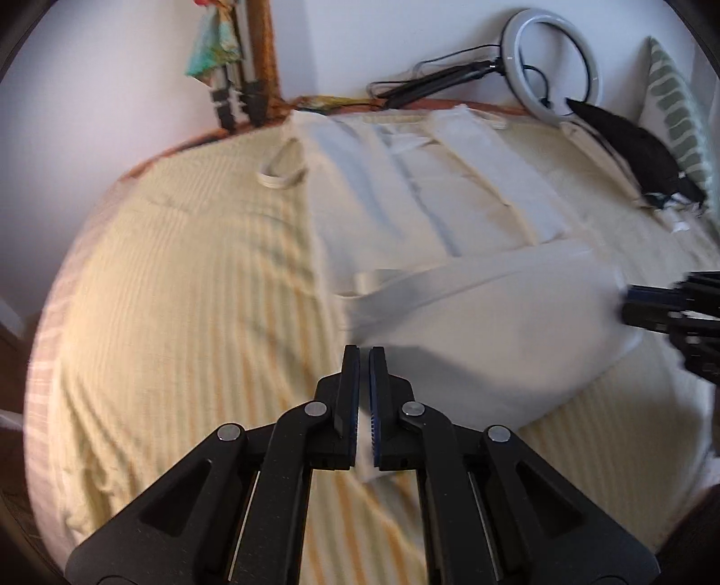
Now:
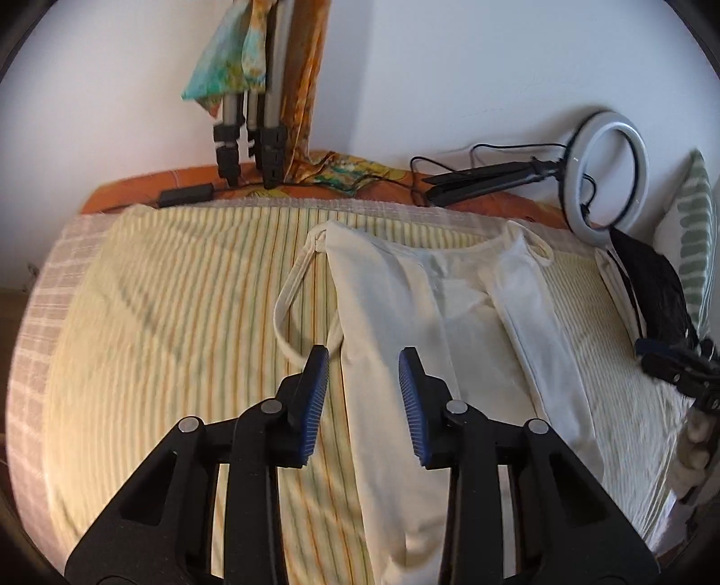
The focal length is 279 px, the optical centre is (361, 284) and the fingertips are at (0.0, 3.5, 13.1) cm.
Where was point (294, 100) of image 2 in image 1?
[263, 61]
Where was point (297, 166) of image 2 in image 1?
[276, 109]
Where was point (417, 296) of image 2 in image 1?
[371, 145]
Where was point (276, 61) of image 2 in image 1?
[244, 38]
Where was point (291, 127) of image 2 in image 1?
[265, 79]
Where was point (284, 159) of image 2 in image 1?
[265, 104]
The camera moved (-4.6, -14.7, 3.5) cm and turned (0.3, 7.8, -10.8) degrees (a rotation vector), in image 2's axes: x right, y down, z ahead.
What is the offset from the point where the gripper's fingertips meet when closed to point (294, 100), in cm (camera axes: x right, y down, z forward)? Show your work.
In image 1: (263, 61)
Lens distortion: too large to triangulate
Estimated depth ≈ 21.5 cm
Right of the camera ≈ -6.3 cm
Down from the camera ≈ -17.3 cm
Offset = (right, down, depth) − fingertips = (-6.3, -17.3, 21.5) − (0.0, 3.5, 13.1) = (-6.3, -20.8, 8.4) cm
Would closing now pinch that exact spot? no
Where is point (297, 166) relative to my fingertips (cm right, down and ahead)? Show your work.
In image 1: (276, 109)
Lens distortion: too large to triangulate
Estimated depth ≈ 27.7 cm
Right of the camera ≈ -7.0 cm
Down from the camera ≈ -12.8 cm
Offset = (right, down, depth) − fingertips = (-7.0, -12.8, 27.7) − (0.0, 3.5, 13.1) = (-7.0, -16.3, 14.6) cm
Would closing now pinch that exact spot? no
